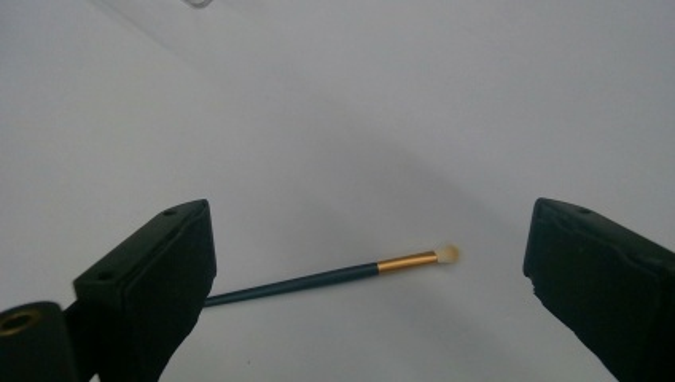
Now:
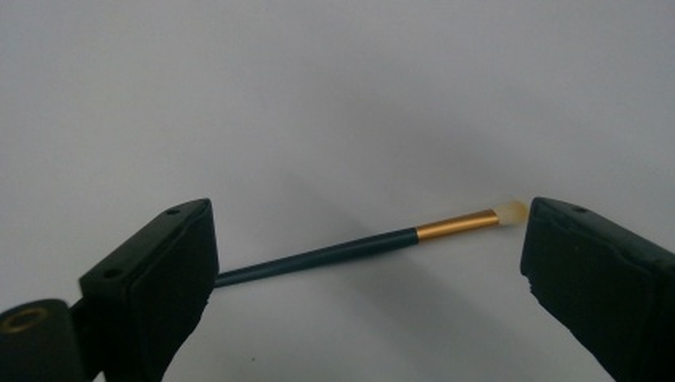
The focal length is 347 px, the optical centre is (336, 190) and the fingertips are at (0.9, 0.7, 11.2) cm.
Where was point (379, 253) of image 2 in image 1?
[349, 281]
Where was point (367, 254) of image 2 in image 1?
[341, 281]
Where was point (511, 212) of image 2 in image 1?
[447, 253]
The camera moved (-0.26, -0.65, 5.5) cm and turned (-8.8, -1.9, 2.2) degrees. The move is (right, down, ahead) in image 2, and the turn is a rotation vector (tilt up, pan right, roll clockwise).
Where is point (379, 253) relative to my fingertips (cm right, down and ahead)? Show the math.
Same point in image 1: (349, 281)
Lens distortion: small
Corrected for the turn = (349, 281) rotated by (8.8, 1.9, -2.2) degrees = (362, 225)
Parallax in y = 225 - 253 = -28 px
Pixels from centre = 225 - 190 = 35 px
Depth = (focal length · move down - pixels from centre · move ahead) / parallax = (347 · (-0.65) - 35 · 5.5) / (-28) = (-225.55 - 192.5) / (-28) = -418.05 / (-28) = 14.9 cm
Right of the camera = (x - centre x) · depth / focal length = (379 - 336) · 14.9 / 347 = 1.8 cm
Down from the camera = (y - centre y) · depth / focal length = (253 - 190) · 14.9 / 347 = 2.7 cm
From the fingertips = (right, down, depth) - fingertips = (1.8, 2.7, 14.9) - (0.9, 0.7, 11.2) = (0.9, 2.0, 3.7) cm
Would the fingertips close on that exact spot? no
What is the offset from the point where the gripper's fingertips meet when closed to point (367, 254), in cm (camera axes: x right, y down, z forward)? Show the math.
Same point in image 1: (341, 281)
Lens distortion: small
Corrected for the turn = (341, 281) rotated by (8.8, 1.9, -2.2) degrees = (355, 225)
Parallax in y = 225 - 254 = -29 px
Pixels from centre = 225 - 190 = 35 px
Depth = (focal length · move down - pixels from centre · move ahead) / parallax = (347 · (-0.65) - 35 · 5.5) / (-29) = (-225.55 - 192.5) / (-29) = -418.05 / (-29) = 14.4 cm
Right of the camera = (x - centre x) · depth / focal length = (367 - 336) · 14.4 / 347 = 1.3 cm
Down from the camera = (y - centre y) · depth / focal length = (254 - 190) · 14.4 / 347 = 2.7 cm
From the fingertips = (right, down, depth) - fingertips = (1.3, 2.7, 14.4) - (0.9, 0.7, 11.2) = (0.4, 2.0, 3.2) cm
Would the fingertips close on that exact spot? no
